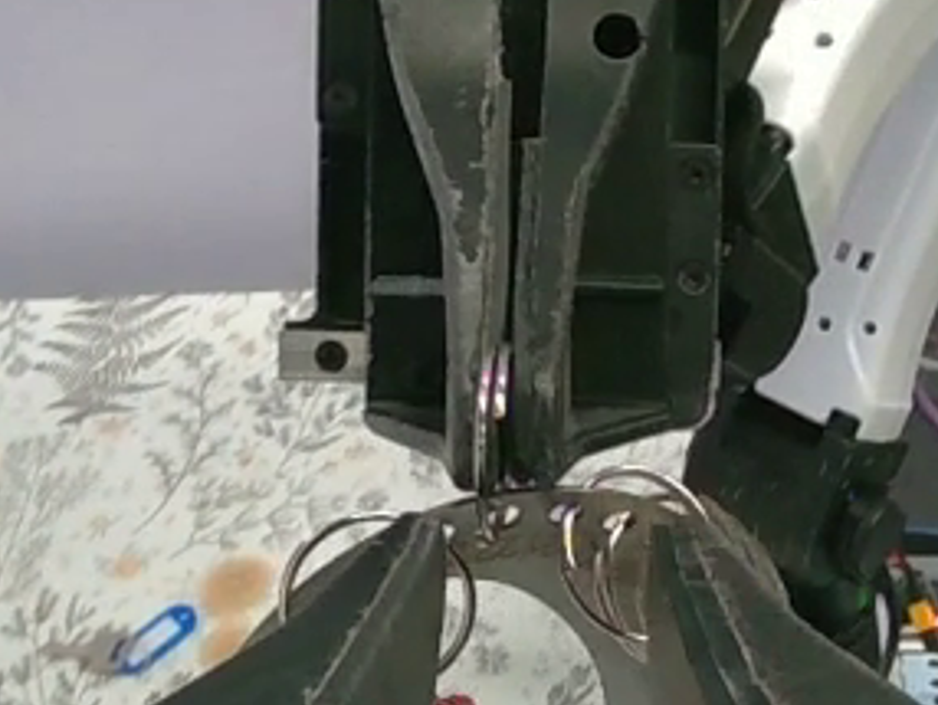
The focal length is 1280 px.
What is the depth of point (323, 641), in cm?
10.2
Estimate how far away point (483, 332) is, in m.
0.153
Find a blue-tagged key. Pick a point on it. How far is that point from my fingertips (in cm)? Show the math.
Where the fingertips would meet: at (536, 548), depth ≈ 14.9 cm
Blue-tagged key: at (155, 641), depth ≈ 65.9 cm
Forward = object depth − fingertip depth = 65.9 − 14.9 = 51.0 cm
Right of the fingertips ≈ -21.0 cm
Down from the fingertips ≈ 11.2 cm
Straight-line distance = √(forward² + right² + down²) = √(51.0² + (-21.0)² + 11.2²) = 56.3 cm
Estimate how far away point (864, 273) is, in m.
0.504
